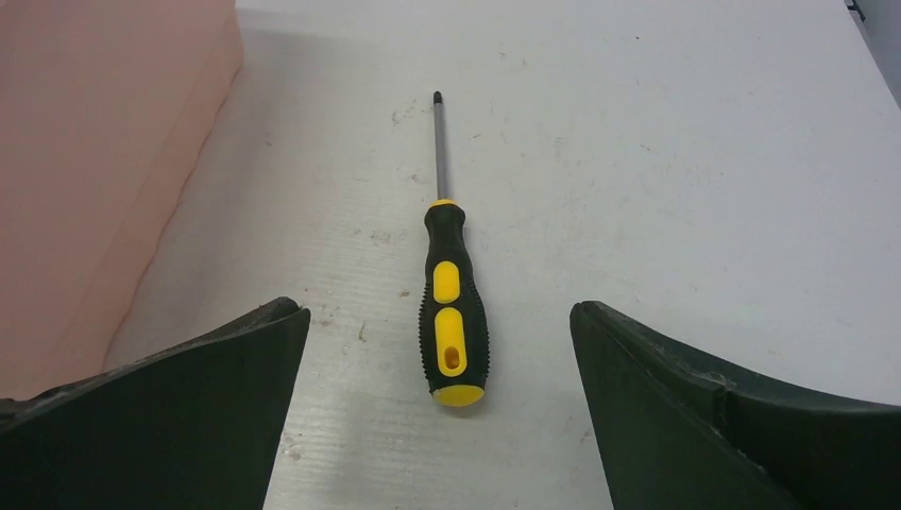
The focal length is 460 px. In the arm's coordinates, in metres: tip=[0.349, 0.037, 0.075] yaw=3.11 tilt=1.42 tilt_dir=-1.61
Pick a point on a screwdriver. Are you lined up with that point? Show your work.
Screwdriver: at (452, 310)
Spot straight below the gripper: (435, 356)
Offset right in the picture ≈ 0.007 m
Offset up in the picture ≈ 0.019 m
Picture right, in the arm's axes = (cos(yaw), sin(yaw)) = (cos(3.11), sin(3.11)) = (-1.000, 0.032)
Picture up, in the arm's axes = (-sin(yaw), cos(yaw)) = (-0.032, -1.000)
Move = offset right × picture right + offset up × picture up = 0.007 × (-1.000, 0.032) + 0.019 × (-0.032, -1.000) = (-0.008, -0.019) m
Target = tip + move = (0.349, 0.037) + (-0.008, -0.019) = (0.341, 0.018) m
Distance to move = √((-0.008)² + (-0.019)²) = 0.021 m
Lined up (within 0.02 m)? 0.021 ≥ 0.02, so no
